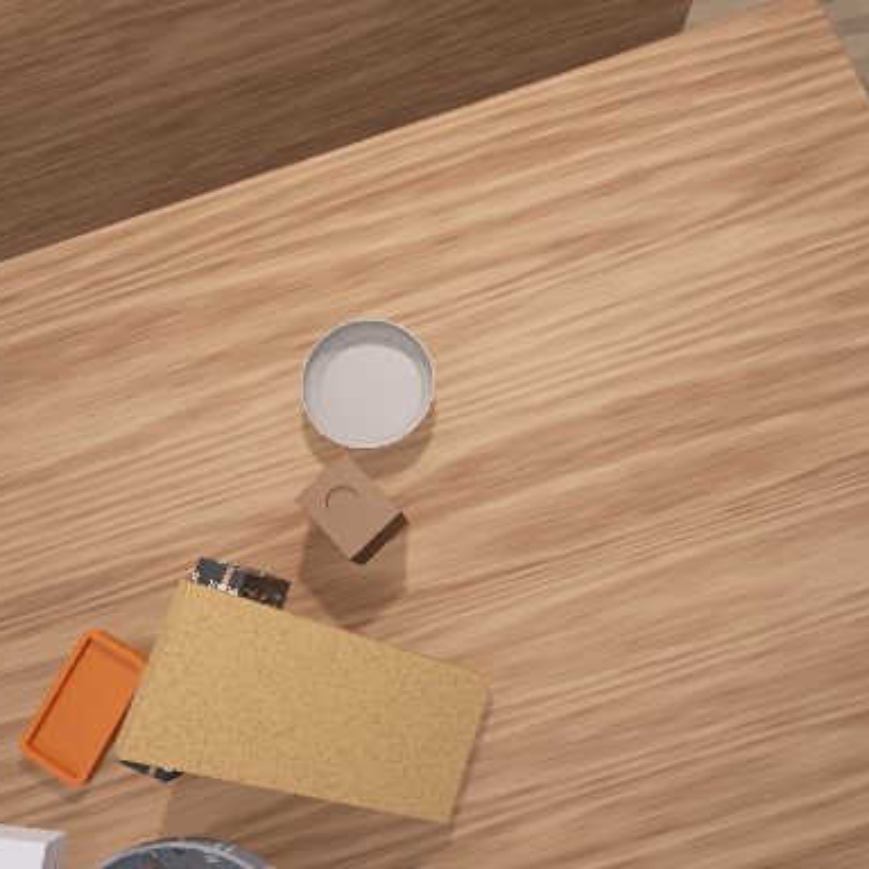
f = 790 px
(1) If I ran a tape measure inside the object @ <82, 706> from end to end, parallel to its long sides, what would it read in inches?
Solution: 3.7
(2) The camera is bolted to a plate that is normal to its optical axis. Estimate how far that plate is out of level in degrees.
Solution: 14
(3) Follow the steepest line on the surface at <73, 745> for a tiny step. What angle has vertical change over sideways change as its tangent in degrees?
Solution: 0
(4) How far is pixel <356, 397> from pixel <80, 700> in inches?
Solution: 13.0
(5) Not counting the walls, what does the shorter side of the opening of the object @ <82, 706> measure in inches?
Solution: 2.0
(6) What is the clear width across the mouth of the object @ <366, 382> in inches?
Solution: 4.3
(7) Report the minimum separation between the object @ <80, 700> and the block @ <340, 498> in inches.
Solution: 7.0
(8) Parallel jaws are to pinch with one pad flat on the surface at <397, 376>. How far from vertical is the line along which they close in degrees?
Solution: 0
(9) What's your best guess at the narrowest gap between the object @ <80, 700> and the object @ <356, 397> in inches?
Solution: 9.0
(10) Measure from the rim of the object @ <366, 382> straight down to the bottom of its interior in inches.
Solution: 0.9
